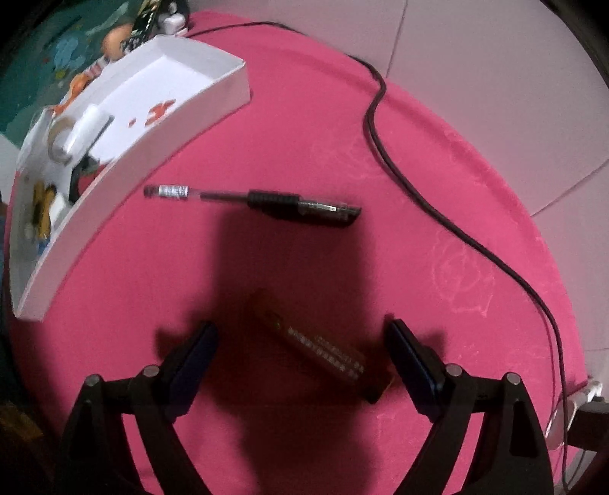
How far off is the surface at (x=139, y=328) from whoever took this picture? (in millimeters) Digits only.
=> 117
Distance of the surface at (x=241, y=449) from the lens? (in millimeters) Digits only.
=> 98
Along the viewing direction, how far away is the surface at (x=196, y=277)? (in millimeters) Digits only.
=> 125
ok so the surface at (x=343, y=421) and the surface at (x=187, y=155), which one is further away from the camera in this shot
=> surface at (x=187, y=155)
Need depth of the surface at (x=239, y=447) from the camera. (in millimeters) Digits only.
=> 98
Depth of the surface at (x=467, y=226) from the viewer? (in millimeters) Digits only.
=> 129
